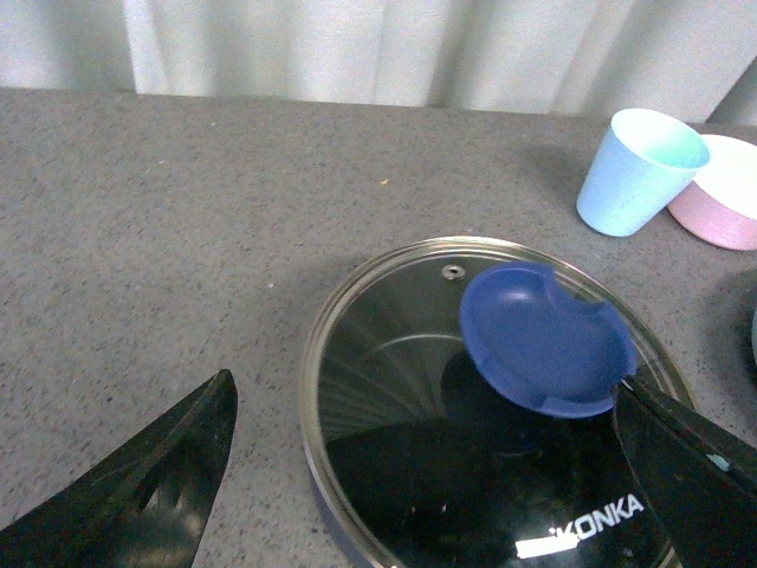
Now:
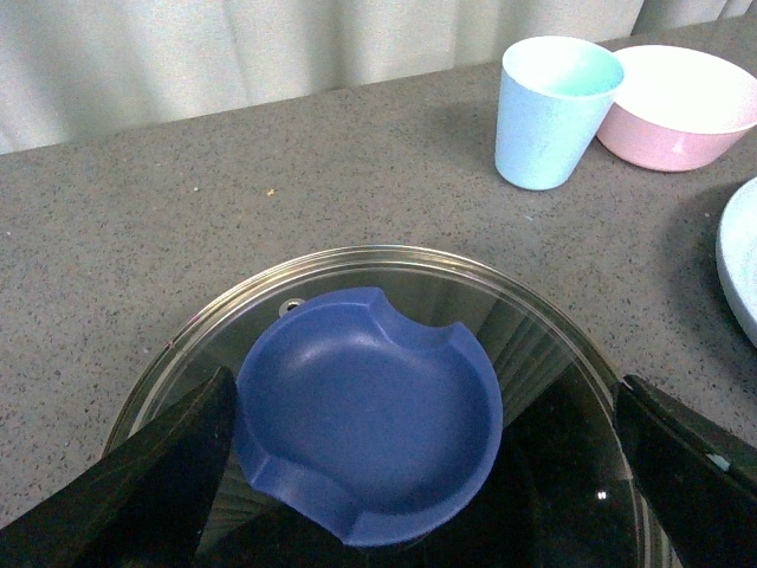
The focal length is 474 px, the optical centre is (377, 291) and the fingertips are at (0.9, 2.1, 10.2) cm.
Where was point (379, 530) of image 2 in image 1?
[560, 406]
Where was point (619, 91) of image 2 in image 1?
[701, 171]
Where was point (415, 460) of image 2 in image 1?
[570, 380]
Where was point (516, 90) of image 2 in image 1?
[617, 147]
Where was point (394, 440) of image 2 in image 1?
[555, 366]
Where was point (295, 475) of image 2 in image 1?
[499, 369]
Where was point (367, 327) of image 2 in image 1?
[539, 290]
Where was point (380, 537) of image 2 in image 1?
[559, 410]
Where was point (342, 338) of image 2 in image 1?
[523, 294]
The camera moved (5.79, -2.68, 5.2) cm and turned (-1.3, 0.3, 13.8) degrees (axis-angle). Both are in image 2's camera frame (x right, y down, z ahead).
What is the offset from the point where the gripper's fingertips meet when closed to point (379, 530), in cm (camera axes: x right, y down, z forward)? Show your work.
In image 1: (560, 406)
Lens distortion: small
Corrected for the turn = (560, 406) rotated by (1.3, -0.3, -13.8) degrees = (577, 348)
Shift in x = 577 - 379 = 198 px
Pixels from centre = 577 - 377 = 200 px
Depth = (focal length * move right - pixels from centre * move ahead) / shift = (474 * 5.79 - 200 * 5.2) / 198 = (2744.46 - 1040) / 198 = 1704.46 / 198 = 8.6 cm
Right of the camera = (x - centre x) * depth / focal length = (379 - 377) * 8.6 / 474 = 0.0 cm
Down from the camera = (y - centre y) * depth / focal length = (530 - 291) * 8.6 / 474 = 4.3 cm
Offset = (right, down, depth) - fingertips = (0.0, 4.3, 8.6) - (0.9, 2.1, 10.2) = (-0.9, 2.2, -1.6) cm
Between the fingers? maybe
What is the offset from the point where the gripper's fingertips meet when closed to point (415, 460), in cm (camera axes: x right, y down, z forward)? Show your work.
In image 1: (570, 380)
Lens distortion: small
Corrected for the turn = (570, 380) rotated by (1.3, -0.3, -13.8) degrees = (581, 321)
Shift in x = 581 - 415 = 166 px
Pixels from centre = 581 - 377 = 204 px
Depth = (focal length * move right - pixels from centre * move ahead) / shift = (474 * 5.79 - 204 * 5.2) / 166 = (2744.46 - 1060.8) / 166 = 1683.66 / 166 = 10.1 cm
Right of the camera = (x - centre x) * depth / focal length = (415 - 377) * 10.1 / 474 = 0.8 cm
Down from the camera = (y - centre y) * depth / focal length = (460 - 291) * 10.1 / 474 = 3.6 cm
Offset = (right, down, depth) - fingertips = (0.8, 3.6, 10.1) - (0.9, 2.1, 10.2) = (-0.1, 1.5, -0.1) cm
Between the fingers? maybe
